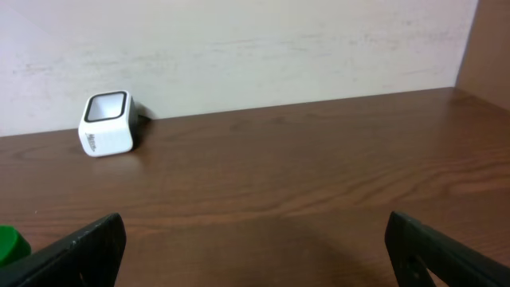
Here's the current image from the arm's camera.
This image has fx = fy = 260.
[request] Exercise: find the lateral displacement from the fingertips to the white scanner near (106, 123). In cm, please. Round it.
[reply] It comes to 26 centimeters to the left.
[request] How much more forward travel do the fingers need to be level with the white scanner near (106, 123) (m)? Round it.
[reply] Around 0.35 meters to go.
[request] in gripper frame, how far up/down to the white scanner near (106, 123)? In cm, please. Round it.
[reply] Go 8 centimeters down.
